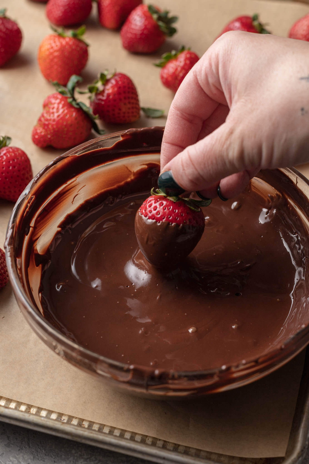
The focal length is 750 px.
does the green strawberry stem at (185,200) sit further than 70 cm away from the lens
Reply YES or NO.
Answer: NO.
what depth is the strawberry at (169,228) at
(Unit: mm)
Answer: Roughly 415 mm.
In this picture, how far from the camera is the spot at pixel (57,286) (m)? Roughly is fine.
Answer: Roughly 0.44 m.
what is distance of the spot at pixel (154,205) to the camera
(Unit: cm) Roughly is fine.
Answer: Roughly 42 cm.
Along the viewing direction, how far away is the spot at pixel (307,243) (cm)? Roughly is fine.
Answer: Roughly 45 cm.
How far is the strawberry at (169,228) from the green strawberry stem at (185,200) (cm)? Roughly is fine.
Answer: Roughly 2 cm.
